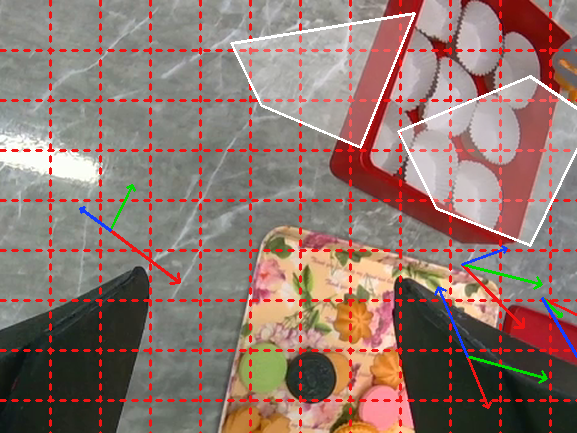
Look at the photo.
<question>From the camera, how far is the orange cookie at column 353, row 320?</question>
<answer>about 44.9cm</answer>
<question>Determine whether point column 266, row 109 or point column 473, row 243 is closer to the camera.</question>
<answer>point column 266, row 109</answer>
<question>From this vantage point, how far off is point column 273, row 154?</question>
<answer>about 44.0cm</answer>
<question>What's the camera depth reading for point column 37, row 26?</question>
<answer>about 36.2cm</answer>
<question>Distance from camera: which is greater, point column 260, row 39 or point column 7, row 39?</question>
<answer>point column 260, row 39</answer>
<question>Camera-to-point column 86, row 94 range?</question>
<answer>about 37.5cm</answer>
